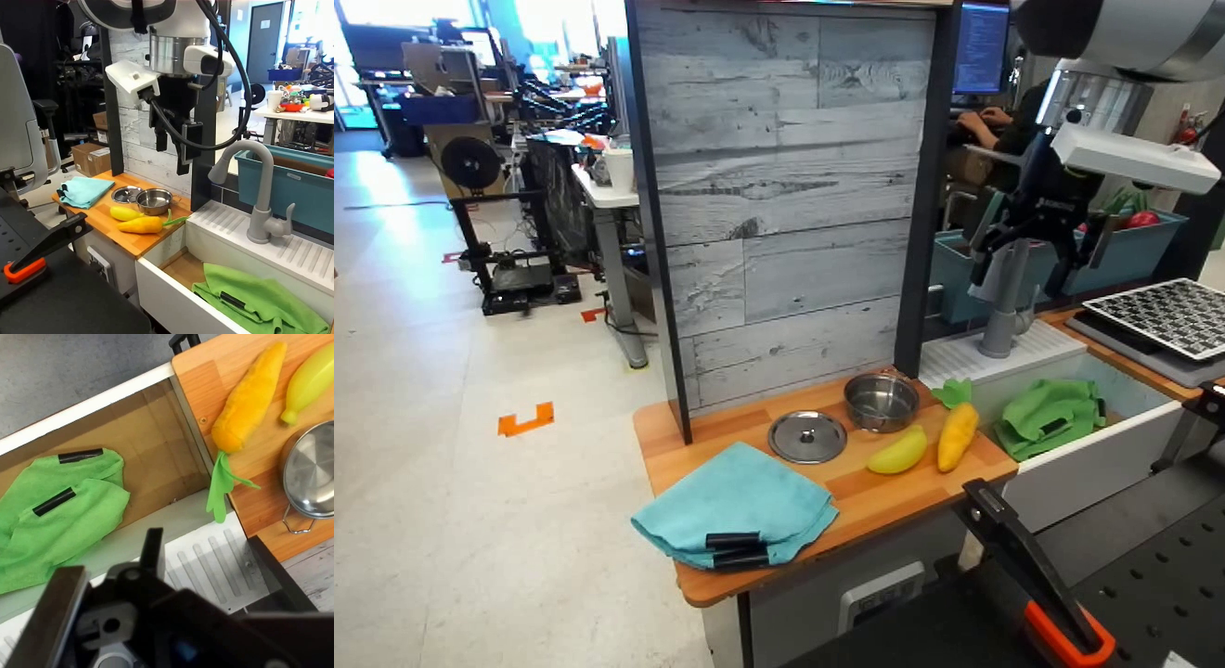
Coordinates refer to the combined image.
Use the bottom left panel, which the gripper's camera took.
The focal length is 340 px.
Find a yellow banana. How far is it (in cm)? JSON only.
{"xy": [321, 378], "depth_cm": 30.9}
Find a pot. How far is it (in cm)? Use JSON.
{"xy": [330, 469], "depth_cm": 35.3}
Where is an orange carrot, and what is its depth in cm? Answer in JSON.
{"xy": [249, 399], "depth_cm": 29.9}
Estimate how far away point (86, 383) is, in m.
0.792
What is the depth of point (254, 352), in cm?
30.9
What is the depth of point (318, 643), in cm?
8.2
